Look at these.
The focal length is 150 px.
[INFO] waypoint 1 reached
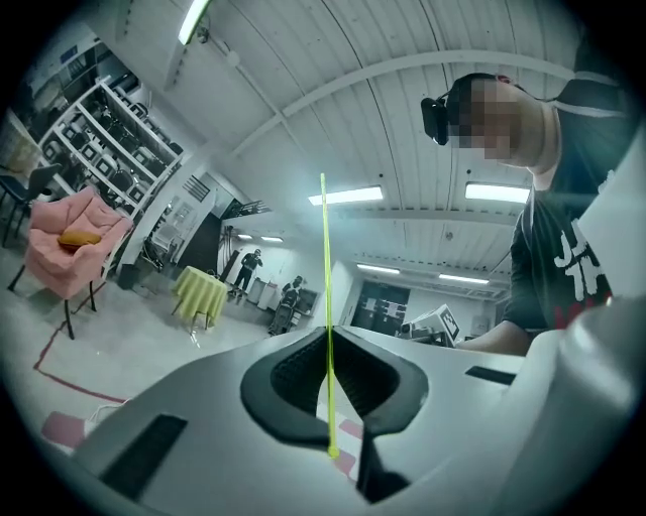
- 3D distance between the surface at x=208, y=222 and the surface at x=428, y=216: 827 centimetres.
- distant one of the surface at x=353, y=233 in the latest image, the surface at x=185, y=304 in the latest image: The surface at x=353, y=233 in the latest image.
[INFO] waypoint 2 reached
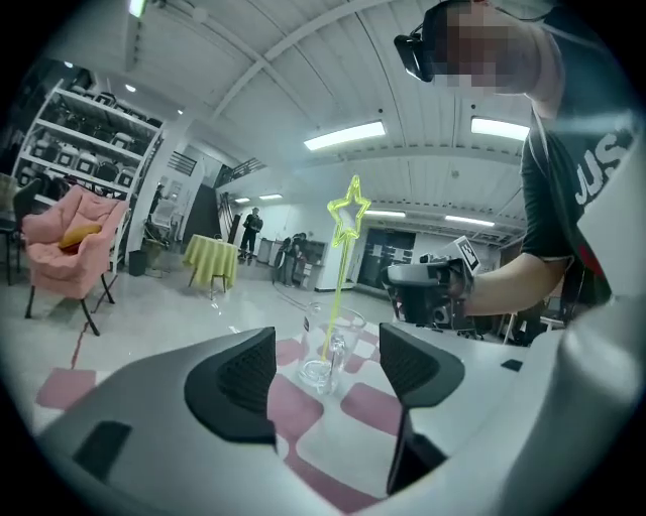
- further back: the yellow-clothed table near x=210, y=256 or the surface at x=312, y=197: The surface at x=312, y=197.
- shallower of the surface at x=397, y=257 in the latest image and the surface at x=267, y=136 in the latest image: The surface at x=267, y=136 in the latest image.
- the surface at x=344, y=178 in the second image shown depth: 339 centimetres.
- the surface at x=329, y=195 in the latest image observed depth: 402 centimetres.
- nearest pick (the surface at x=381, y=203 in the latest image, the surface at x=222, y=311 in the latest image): The surface at x=222, y=311 in the latest image.
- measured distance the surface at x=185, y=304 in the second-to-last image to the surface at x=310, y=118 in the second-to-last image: 262 centimetres.
